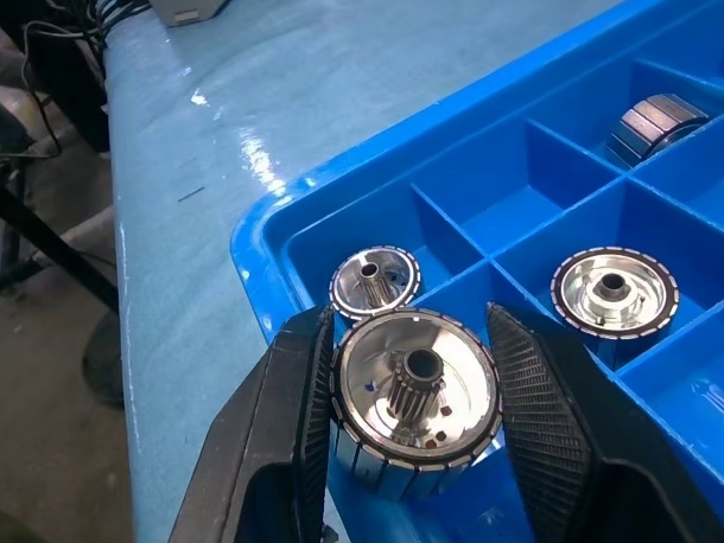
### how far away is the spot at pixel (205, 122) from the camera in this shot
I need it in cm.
Roughly 34.0 centimeters.

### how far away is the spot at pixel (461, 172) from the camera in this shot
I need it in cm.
Roughly 18.2 centimeters.

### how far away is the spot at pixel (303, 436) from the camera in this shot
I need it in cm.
Roughly 6.8 centimeters.

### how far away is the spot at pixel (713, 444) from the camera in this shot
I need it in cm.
Roughly 13.3 centimeters.

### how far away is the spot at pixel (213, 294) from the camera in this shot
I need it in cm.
Roughly 22.4 centimeters.

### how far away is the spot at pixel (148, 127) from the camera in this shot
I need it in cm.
Roughly 36.1 centimeters.

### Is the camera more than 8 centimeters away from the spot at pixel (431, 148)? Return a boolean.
true

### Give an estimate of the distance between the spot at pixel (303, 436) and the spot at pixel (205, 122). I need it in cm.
roughly 32.1 centimeters

